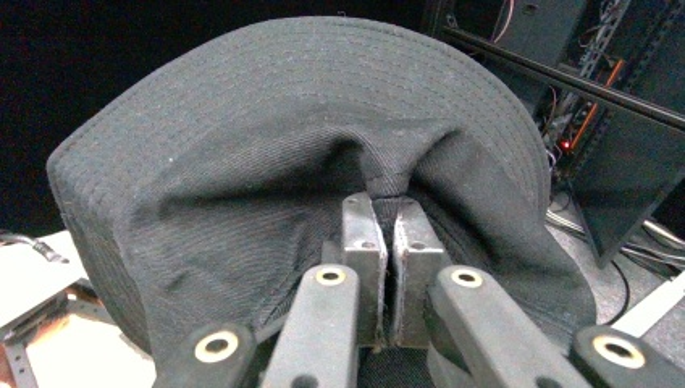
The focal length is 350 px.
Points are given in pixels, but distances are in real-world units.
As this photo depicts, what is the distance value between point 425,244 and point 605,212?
64.80 inches

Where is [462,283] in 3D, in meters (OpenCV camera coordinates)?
(0.024, 0.017, 0.069)

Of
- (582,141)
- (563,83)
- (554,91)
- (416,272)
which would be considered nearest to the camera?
(416,272)

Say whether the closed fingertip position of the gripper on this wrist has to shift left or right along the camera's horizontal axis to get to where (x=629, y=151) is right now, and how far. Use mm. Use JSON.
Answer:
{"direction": "right", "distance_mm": 1093}

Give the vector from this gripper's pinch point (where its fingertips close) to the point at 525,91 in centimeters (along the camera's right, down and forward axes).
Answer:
(62.9, -36.7, 109.2)

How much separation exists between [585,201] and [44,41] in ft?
6.41

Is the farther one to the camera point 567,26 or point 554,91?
point 554,91

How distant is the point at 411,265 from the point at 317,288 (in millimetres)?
23

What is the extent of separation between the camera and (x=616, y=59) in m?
1.45

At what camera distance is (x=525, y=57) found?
1078mm

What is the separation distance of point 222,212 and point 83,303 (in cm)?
29.0

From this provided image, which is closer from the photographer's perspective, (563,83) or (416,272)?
(416,272)

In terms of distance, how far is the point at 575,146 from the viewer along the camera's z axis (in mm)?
1639

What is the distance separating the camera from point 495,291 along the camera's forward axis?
65 millimetres

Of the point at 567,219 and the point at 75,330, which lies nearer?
the point at 75,330

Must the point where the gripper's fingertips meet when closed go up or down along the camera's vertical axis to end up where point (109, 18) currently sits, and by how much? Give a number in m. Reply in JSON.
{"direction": "up", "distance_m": 0.434}

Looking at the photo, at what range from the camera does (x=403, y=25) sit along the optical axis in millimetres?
1298

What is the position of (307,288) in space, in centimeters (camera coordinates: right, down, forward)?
(-0.6, 1.8, 6.8)

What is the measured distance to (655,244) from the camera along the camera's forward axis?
5.369 feet

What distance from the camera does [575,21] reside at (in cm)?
103.3

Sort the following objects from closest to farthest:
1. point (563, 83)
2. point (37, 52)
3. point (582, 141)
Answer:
point (37, 52) < point (563, 83) < point (582, 141)

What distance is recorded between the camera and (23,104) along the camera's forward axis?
2.784ft

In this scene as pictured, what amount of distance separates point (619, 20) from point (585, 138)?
19.09 inches

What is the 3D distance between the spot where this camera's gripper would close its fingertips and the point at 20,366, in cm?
32.5

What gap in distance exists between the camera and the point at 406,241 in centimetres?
8.1

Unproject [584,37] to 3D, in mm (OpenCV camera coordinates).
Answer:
(1044, -675, 1494)

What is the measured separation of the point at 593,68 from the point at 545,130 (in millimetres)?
335
